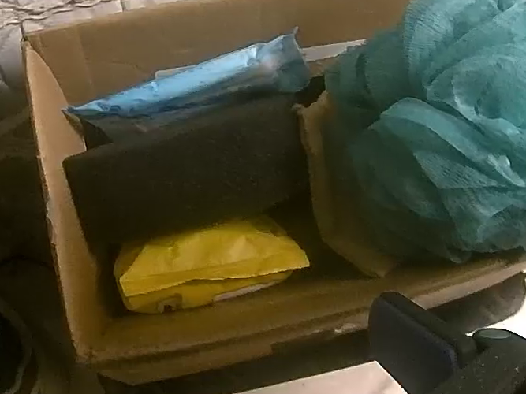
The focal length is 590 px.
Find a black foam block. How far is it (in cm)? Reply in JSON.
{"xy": [188, 172], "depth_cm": 25.2}
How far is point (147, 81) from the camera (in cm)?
31.0
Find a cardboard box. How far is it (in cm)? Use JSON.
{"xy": [61, 189], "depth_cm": 24.8}
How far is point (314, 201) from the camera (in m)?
0.255
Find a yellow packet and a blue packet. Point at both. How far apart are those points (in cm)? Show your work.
Yellow packet: pixel (204, 262), depth ≈ 25.5 cm
Blue packet: pixel (195, 87), depth ≈ 27.9 cm
Offset in the image plane ≈ 8.0 cm
Depth offset = 27.9 − 25.5 = 2.4 cm
Distance = √(offset in the image plane² + depth offset²) = √(8.0² + 2.4²) = 8.4 cm
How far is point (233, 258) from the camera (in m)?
0.256
